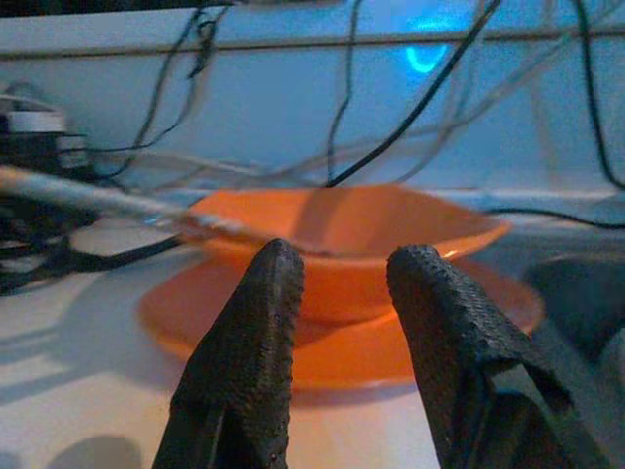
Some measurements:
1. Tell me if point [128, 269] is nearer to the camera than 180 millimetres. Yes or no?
No
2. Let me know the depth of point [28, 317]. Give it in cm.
About 25.2 centimetres
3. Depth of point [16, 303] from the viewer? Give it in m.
About 0.271 metres
